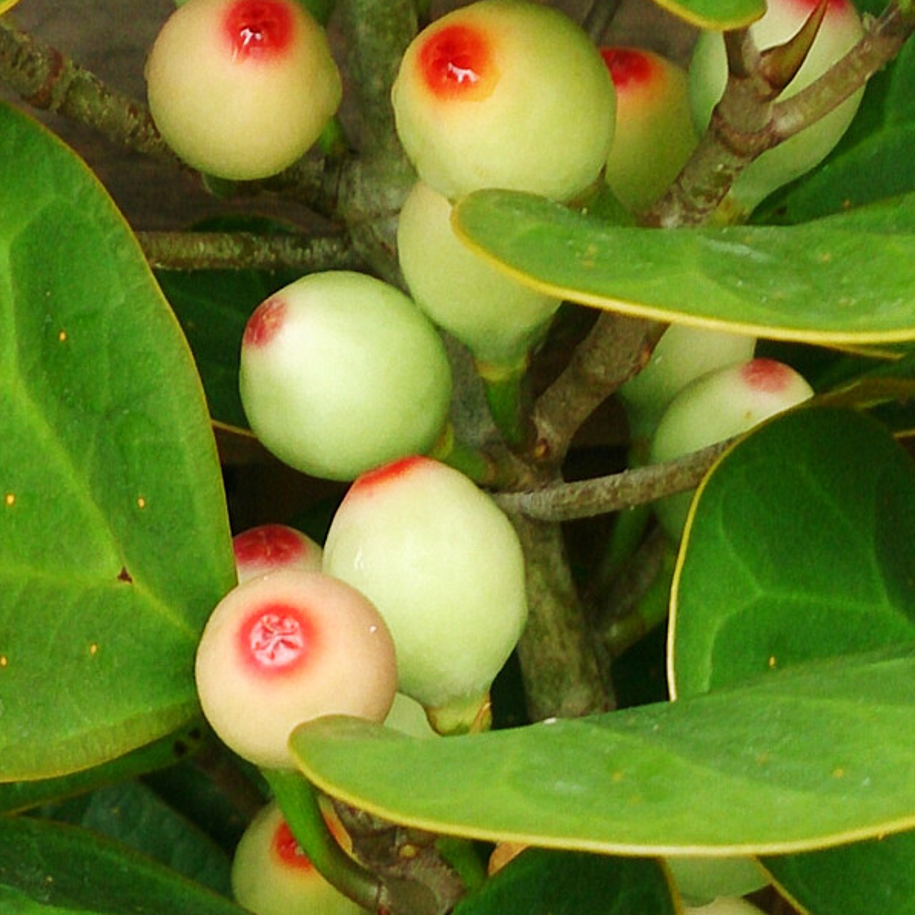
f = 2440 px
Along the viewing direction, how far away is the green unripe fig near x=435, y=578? Approx. 11.6 cm
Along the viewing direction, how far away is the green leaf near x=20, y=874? Approx. 12.6 cm
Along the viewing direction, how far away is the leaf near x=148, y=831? Approx. 15.8 cm
